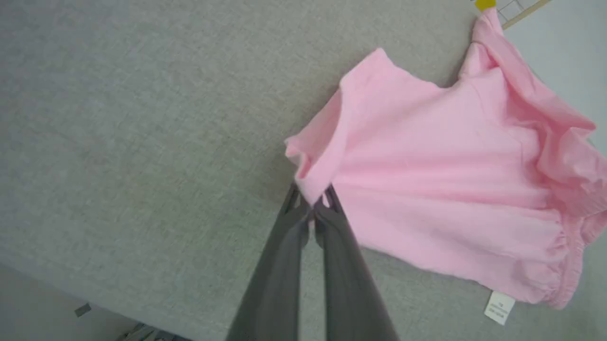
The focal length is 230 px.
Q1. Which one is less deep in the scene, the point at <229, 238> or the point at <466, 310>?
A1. The point at <229, 238>.

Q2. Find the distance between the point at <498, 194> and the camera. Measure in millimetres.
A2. 219 mm.

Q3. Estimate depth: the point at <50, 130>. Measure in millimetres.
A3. 110 mm.

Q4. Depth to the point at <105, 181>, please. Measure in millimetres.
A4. 116 mm.

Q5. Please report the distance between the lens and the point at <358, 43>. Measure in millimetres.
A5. 191 mm.

